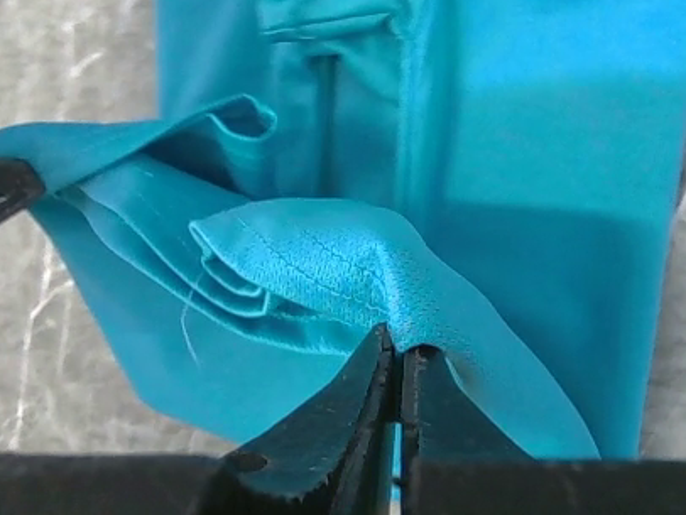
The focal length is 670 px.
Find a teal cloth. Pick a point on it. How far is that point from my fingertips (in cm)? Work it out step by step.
Where the fingertips would meet: at (401, 341), depth: about 14.9 cm
Teal cloth: at (430, 58), depth: about 23.2 cm
Ahead = object depth - fingertip depth = 23.2 - 14.9 = 8.3 cm
Right of the fingertips: about 0.7 cm
Down from the fingertips: about -8.8 cm
Total distance = sqrt(ahead^2 + right^2 + down^2) = sqrt(8.3^2 + 0.7^2 + (-8.8)^2) = 12.1 cm
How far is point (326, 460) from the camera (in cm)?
7.5
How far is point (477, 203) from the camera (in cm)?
24.2
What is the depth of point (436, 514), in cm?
3.2
